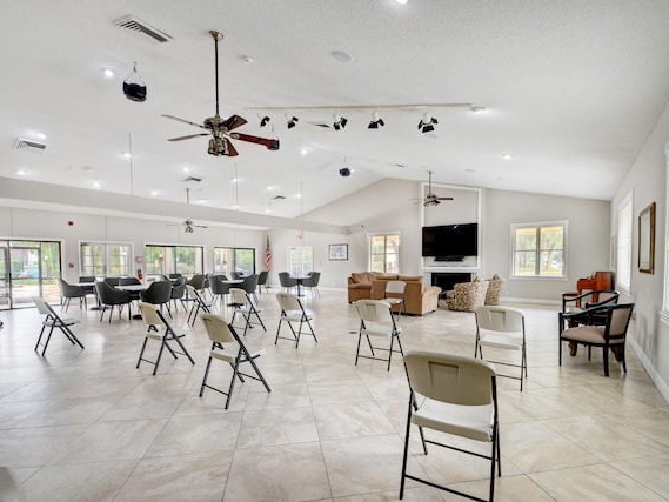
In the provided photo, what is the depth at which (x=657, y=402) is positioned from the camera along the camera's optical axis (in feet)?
9.26

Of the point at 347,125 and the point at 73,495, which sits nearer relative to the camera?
the point at 73,495

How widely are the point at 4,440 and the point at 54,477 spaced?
2.73 feet

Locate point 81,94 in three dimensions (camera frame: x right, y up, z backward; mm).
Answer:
(-3343, 2071, -4483)

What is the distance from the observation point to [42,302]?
176 inches

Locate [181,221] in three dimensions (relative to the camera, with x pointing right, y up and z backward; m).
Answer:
(-5.54, 1.07, -12.22)

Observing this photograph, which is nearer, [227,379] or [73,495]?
[73,495]

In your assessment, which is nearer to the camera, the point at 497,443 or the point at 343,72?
the point at 497,443

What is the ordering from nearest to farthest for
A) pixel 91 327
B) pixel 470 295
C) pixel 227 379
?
pixel 227 379 < pixel 91 327 < pixel 470 295

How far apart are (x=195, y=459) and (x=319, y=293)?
9.82 m

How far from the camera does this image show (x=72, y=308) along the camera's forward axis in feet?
29.3

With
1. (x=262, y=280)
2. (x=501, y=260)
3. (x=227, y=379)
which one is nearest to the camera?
(x=227, y=379)

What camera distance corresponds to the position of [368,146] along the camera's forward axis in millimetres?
6380

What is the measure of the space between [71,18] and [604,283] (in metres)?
8.81

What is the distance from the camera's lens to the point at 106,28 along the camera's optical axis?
3034 millimetres

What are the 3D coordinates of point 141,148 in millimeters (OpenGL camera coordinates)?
(-3666, 1949, -6421)

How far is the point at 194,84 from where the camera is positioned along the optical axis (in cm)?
416

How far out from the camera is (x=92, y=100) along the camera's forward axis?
465 centimetres

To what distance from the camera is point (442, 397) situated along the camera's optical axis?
1.67 meters

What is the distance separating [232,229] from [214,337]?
459 inches

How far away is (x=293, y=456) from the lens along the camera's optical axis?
2.15m

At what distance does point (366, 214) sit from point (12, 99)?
31.3 feet

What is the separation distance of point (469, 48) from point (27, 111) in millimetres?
5743
